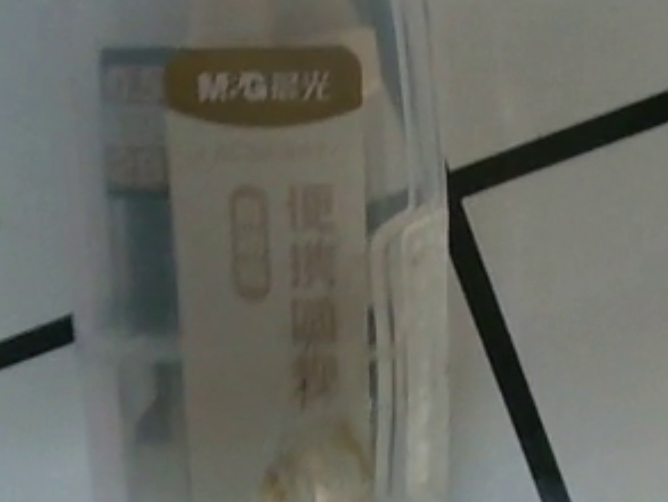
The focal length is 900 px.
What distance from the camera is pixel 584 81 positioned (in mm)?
112

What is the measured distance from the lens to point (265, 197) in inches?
4.02

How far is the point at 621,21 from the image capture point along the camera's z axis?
0.11m

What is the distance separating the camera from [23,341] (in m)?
0.13

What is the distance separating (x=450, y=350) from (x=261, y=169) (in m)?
0.04

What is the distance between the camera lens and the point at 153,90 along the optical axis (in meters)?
0.11

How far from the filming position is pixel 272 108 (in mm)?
101

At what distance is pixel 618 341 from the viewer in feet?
0.38

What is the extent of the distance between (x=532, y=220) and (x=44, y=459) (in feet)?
0.25

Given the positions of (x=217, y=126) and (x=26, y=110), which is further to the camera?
(x=26, y=110)

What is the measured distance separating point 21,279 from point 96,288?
0.043 ft

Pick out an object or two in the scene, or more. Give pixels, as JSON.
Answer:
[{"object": "clear case", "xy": [263, 322]}]

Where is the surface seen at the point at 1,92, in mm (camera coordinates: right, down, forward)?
(-44, -21, 124)

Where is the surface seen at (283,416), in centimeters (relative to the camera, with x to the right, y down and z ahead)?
(-0.6, 2.0, 10.6)

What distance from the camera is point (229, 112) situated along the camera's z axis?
0.10 m

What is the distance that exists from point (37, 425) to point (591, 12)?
0.09 meters
